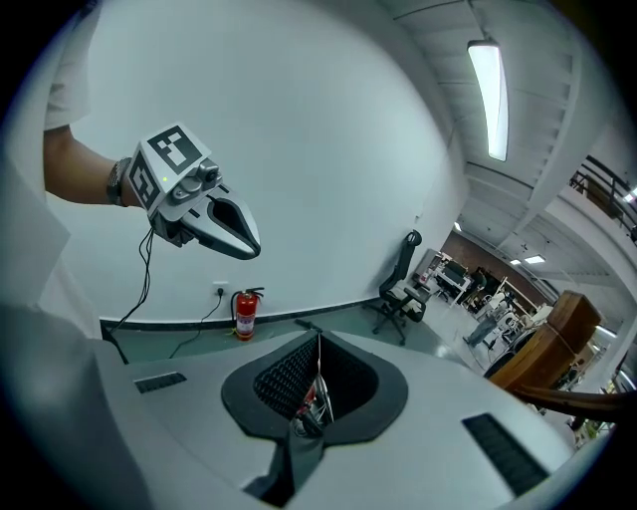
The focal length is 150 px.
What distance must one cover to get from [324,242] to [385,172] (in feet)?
2.248

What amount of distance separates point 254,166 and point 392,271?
192.0cm

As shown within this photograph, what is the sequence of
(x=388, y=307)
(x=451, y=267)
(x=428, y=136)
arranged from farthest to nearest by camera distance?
(x=451, y=267) > (x=388, y=307) > (x=428, y=136)

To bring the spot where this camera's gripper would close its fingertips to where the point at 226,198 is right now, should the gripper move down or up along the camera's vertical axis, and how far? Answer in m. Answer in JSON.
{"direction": "up", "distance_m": 0.135}

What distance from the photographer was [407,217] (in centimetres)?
140.8

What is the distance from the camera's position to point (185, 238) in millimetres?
167

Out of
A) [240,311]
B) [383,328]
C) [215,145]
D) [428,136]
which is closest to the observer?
[215,145]

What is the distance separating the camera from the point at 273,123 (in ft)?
1.705

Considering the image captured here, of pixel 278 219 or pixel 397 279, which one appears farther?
pixel 397 279

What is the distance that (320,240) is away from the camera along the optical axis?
1019 mm

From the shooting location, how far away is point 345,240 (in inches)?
44.89

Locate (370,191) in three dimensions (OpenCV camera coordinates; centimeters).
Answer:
(36.4, -46.5, 99.6)

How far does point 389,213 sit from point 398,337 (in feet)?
4.855

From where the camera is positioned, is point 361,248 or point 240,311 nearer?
point 240,311

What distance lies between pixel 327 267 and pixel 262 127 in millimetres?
997

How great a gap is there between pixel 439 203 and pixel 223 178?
2337 millimetres

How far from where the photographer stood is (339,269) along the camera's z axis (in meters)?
1.292

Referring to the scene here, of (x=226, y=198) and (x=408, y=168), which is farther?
(x=408, y=168)

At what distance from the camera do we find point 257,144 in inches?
21.51

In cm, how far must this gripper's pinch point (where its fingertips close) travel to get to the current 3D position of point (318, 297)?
129.8

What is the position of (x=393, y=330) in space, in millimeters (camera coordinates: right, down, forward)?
(949, 943, 1709)

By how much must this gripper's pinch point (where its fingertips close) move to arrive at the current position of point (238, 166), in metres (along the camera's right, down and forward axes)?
(-0.353, -0.451, 0.453)

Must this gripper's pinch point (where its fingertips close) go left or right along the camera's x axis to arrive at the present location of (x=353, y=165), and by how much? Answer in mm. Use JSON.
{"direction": "right", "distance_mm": 215}

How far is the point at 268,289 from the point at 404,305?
129.8 cm

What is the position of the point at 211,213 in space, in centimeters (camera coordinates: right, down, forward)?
(-13.8, -5.5, 16.4)

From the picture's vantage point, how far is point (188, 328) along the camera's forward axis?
2.610ft

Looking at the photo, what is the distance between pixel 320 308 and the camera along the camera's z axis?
4.871 ft
